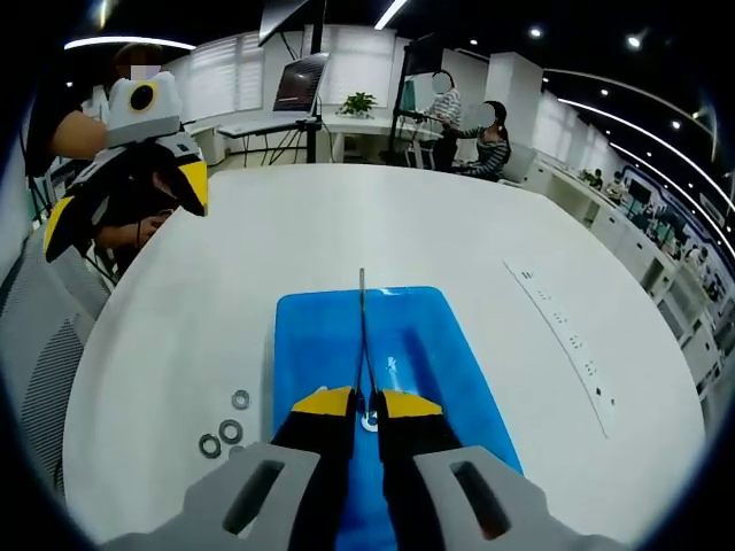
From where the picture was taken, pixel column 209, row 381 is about 15 cm away.
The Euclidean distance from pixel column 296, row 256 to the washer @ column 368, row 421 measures 21 cm.
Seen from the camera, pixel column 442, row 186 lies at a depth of 56 cm.
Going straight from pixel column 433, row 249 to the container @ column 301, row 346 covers 22 cm.
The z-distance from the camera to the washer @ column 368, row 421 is 15 cm.
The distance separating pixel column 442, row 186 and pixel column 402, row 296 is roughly 48 cm.
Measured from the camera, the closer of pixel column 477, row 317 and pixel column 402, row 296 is pixel column 402, row 296.
